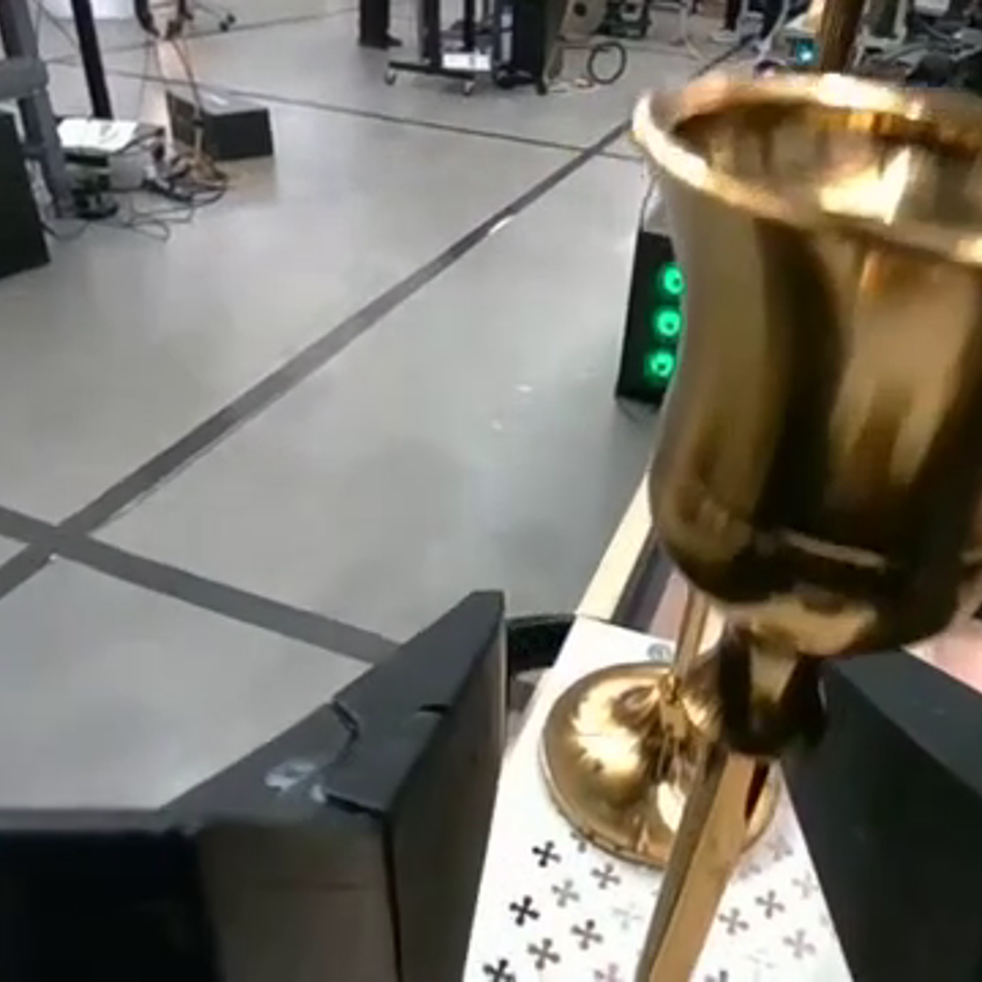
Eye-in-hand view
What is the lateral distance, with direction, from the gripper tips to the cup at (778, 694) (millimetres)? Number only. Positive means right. 12
